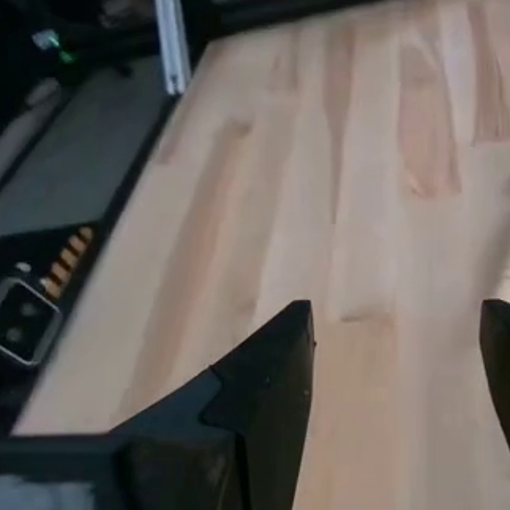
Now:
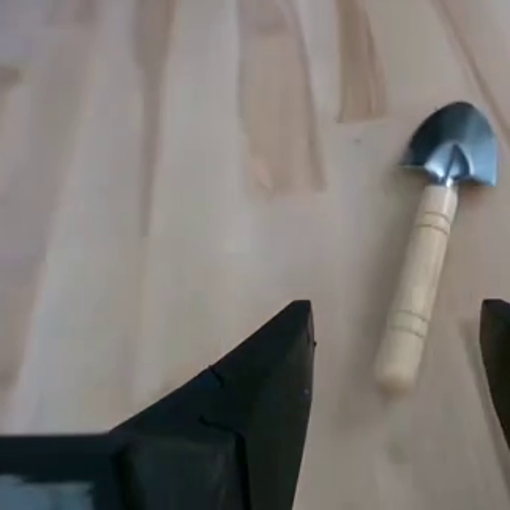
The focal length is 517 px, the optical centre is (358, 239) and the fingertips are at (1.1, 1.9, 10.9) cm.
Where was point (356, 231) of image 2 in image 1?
[480, 220]
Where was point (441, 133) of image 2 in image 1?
out of view
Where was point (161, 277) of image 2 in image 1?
[343, 253]
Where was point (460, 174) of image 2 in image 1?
out of view
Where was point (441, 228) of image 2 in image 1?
out of view
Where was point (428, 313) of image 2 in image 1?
out of view
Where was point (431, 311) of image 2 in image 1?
out of view
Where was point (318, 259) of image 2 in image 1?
[451, 240]
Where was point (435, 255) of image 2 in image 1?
out of view
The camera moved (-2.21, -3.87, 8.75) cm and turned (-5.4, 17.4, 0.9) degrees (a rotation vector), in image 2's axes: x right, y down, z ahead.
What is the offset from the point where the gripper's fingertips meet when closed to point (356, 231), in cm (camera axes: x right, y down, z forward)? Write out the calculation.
Same point in image 1: (480, 220)
Lens distortion: small
With the camera's turn undone = (480, 220) rotated by (5.4, -17.4, -0.9) degrees = (320, 171)
Disparity in y = 171 − 231 = -60 px
Pixels from centre = 171 − 239 = -68 px
Depth = (focal length × move down − pixels from centre × move ahead) / disparity = (517 × (-3.87) − (-68) × 8.75) / (-60) = (-2000.79 − (-595)) / (-60) = -1405.79 / (-60) = 23.4 cm
Right of the camera = (x − centre x) × depth / focal length = (356 − 358) × 23.4 / 517 = -0.1 cm
Down from the camera = (y − centre y) × depth / focal length = (231 − 239) × 23.4 / 517 = -0.4 cm
Offset = (right, down, depth) − fingertips = (-0.1, -0.4, 23.4) − (1.1, 1.9, 10.9) = (-1.2, -2.3, 12.5) cm
Between the fingers? no
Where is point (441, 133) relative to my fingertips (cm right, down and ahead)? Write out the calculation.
Same point in image 1: out of view, so can't triangulate
Depth ≈ 26.1 cm
Right of the camera = (x − centre x) × depth / focal length = (441 − 358) × 26.1 / 517 = 4.2 cm
Down from the camera = (y − centre y) × depth / focal length = (133 − 239) × 26.1 / 517 = -5.4 cm
Offset = (right, down, depth) − fingertips = (4.2, -5.4, 26.1) − (1.1, 1.9, 10.9) = (3.1, -7.3, 15.2) cm
Between the fingers? no
